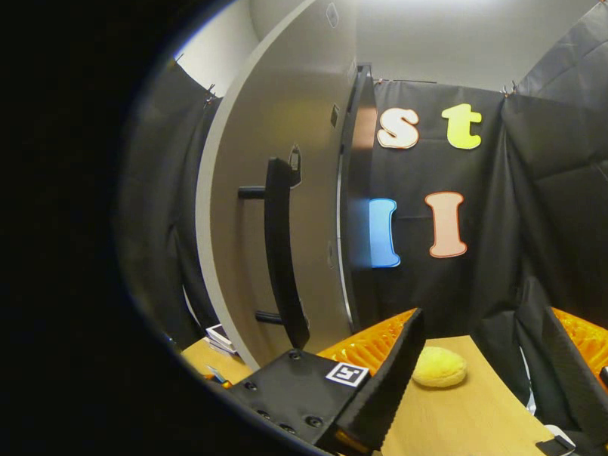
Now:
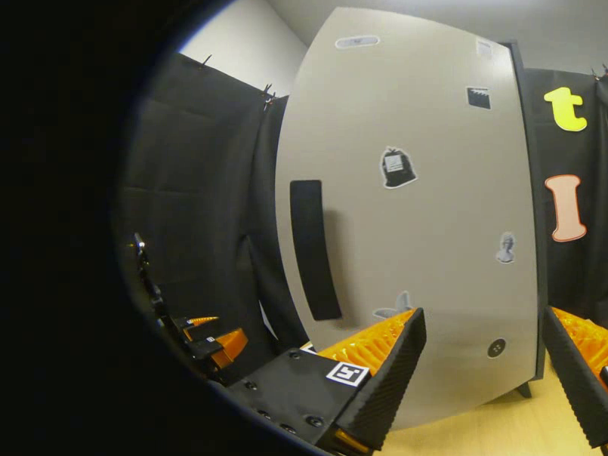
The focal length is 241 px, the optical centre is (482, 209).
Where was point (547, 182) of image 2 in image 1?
[428, 198]
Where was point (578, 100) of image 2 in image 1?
[476, 117]
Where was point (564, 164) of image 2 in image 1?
[448, 181]
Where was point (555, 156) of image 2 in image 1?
[438, 173]
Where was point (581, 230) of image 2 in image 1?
[460, 248]
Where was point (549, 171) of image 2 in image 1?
[430, 188]
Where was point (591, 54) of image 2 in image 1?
[504, 72]
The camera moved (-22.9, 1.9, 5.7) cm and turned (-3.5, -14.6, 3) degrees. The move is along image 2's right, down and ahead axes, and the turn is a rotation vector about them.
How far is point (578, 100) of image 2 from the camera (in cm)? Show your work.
Same point in image 1: (476, 117)
Lens distortion: too large to triangulate
Depth ~ 95.3 cm
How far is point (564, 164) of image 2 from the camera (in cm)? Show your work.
Same point in image 1: (448, 181)
Lens distortion: too large to triangulate
Depth ~ 92.7 cm
